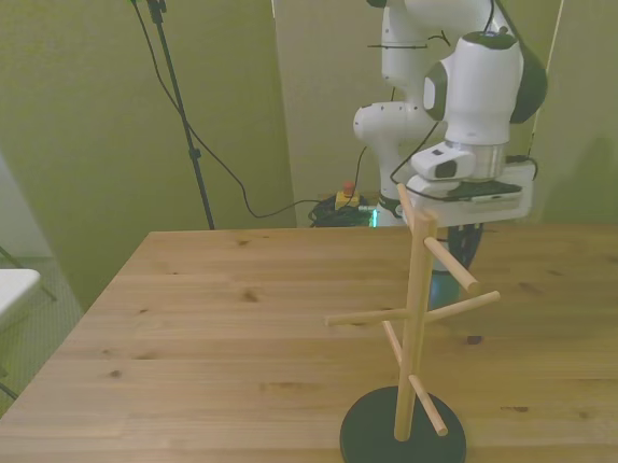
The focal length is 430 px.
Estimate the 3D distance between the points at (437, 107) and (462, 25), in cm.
22.6
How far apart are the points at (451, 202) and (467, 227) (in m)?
0.059
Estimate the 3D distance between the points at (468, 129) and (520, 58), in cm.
16.8
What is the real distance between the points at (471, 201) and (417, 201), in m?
0.087
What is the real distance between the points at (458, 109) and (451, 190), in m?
0.111
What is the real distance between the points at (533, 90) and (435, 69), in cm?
14.4
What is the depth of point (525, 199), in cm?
64.4
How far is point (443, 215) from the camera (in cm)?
62.6
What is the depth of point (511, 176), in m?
0.621
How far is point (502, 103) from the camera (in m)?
0.541
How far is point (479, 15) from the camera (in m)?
0.695
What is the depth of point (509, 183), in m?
0.626
